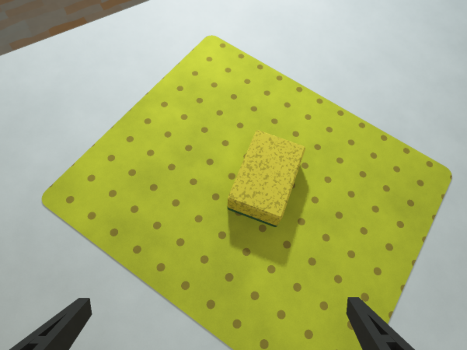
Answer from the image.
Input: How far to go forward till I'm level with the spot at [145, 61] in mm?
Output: 329 mm
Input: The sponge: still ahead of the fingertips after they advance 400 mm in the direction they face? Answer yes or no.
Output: No
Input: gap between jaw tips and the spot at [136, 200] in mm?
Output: 237 mm
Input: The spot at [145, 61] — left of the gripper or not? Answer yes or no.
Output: Yes
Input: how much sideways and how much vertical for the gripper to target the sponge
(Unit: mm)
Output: Right: 34 mm, up: 8 mm
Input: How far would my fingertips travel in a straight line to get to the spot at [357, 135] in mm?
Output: 322 mm
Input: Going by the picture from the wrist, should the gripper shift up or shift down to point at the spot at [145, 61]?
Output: Up
